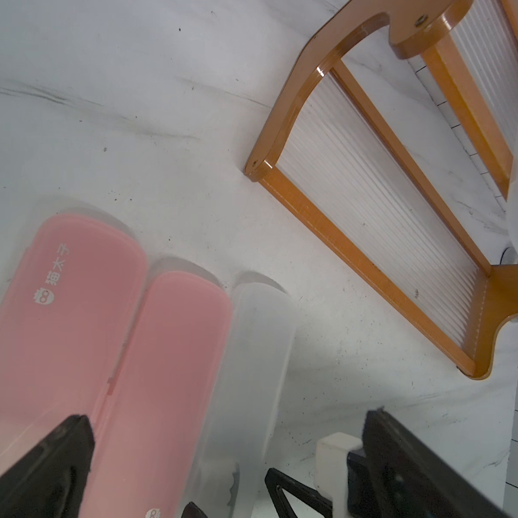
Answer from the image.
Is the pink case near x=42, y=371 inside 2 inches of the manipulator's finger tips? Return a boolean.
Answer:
false
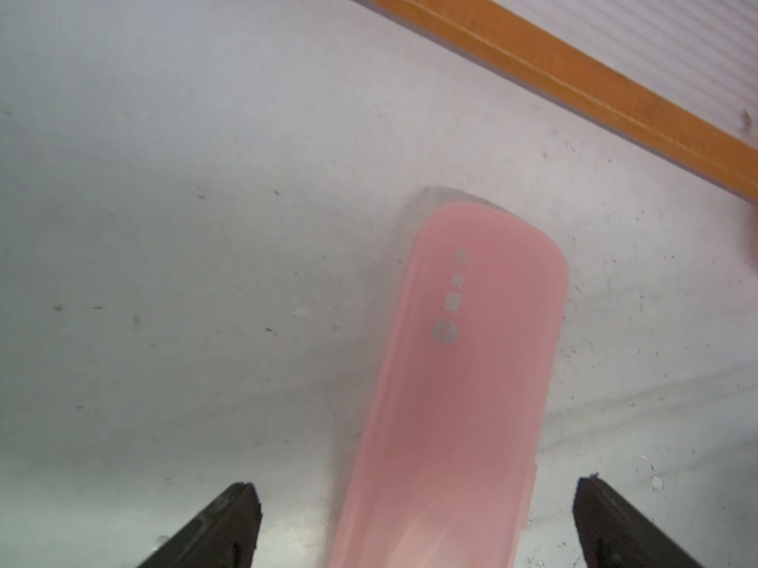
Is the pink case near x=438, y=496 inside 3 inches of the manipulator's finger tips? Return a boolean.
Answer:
true
